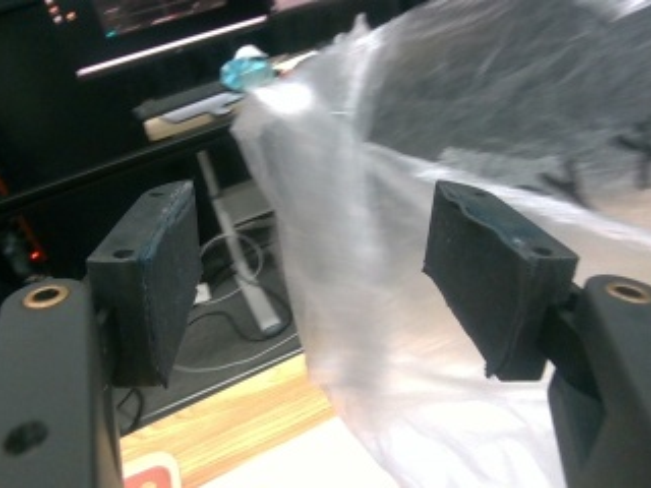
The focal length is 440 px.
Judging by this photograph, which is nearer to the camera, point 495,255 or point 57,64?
point 495,255

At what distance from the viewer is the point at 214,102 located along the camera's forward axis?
44.17 inches

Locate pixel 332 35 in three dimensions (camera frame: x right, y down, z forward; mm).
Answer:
(21, -695, 1471)

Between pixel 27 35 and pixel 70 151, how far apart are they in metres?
0.40

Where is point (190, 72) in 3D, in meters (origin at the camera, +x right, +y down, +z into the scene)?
(-0.443, -0.561, 1.402)

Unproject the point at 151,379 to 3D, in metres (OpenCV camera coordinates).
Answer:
(-0.032, 0.025, 0.078)

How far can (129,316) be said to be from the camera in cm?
7.5

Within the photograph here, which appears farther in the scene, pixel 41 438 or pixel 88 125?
pixel 88 125

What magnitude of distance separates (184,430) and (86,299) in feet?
1.19

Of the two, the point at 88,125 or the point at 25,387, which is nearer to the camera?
the point at 25,387

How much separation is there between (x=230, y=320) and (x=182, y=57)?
2.986 ft

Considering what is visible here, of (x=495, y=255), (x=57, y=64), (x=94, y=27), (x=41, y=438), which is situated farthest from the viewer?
(x=57, y=64)

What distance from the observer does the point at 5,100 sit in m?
1.44

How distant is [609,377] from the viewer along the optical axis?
0.07 m

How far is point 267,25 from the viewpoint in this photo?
1387mm

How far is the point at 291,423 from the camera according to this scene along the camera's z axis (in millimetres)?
362

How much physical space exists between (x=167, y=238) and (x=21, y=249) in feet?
5.88

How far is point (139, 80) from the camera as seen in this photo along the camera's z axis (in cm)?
142.1

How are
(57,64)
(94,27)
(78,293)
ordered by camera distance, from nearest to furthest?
(78,293), (94,27), (57,64)

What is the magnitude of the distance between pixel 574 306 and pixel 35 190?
0.95m

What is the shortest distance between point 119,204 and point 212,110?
2.325 ft

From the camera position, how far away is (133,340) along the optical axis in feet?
0.25

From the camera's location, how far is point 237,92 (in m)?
1.17
